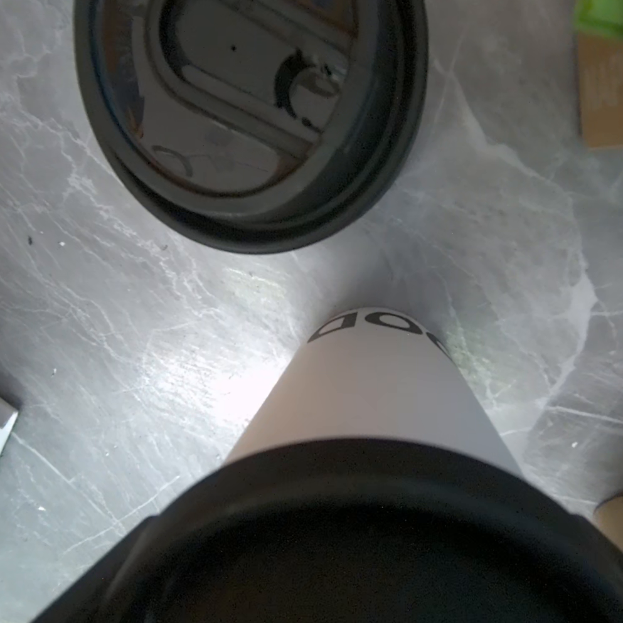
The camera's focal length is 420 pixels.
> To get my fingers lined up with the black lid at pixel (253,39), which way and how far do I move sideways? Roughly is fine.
22 mm left
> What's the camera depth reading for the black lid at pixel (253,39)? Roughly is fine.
90 mm
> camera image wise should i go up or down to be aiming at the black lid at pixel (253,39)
up
